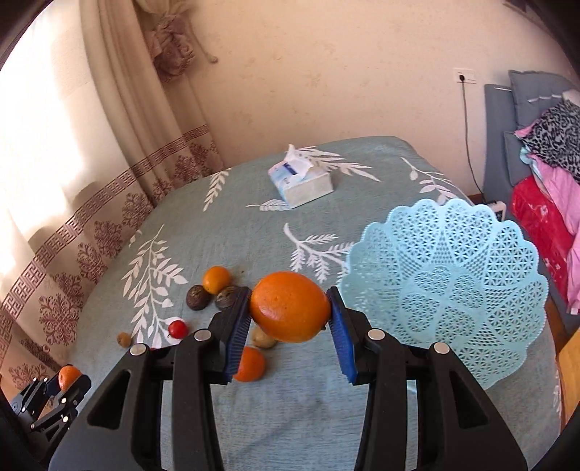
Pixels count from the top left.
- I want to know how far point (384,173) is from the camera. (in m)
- approximately 0.405 metres
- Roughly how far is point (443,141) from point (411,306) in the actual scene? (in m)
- approximately 1.293 metres
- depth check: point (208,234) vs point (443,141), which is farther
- point (443,141)
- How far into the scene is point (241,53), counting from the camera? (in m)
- approximately 0.830 metres
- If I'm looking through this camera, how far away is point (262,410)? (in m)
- approximately 0.163 metres
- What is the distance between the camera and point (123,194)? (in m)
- approximately 0.566 metres
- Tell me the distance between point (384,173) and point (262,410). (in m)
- approximately 0.437 metres
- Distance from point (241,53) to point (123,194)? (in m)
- approximately 0.889 metres
